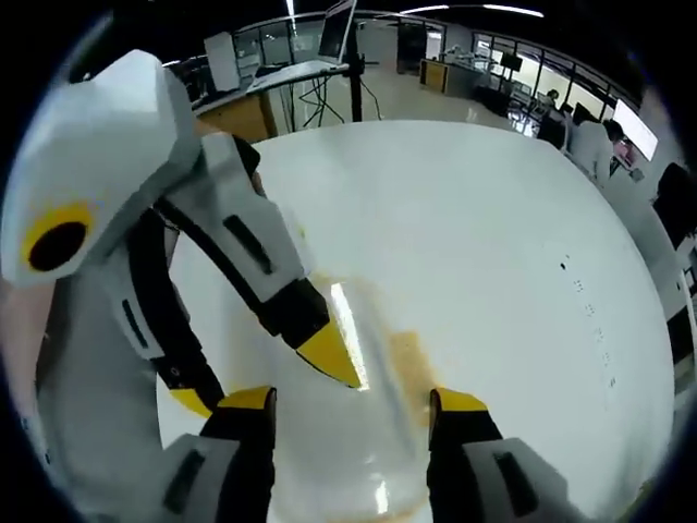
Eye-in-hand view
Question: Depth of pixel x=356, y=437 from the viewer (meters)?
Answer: About 0.165 m.

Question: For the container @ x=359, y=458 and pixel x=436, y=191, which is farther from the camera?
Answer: I'd go with pixel x=436, y=191.

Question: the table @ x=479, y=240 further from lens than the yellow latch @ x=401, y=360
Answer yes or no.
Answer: yes

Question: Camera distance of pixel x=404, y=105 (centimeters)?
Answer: 231.1 cm or so.

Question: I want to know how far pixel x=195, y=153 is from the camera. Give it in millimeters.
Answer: 54 mm or so.

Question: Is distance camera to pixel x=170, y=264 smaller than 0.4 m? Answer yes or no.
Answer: yes

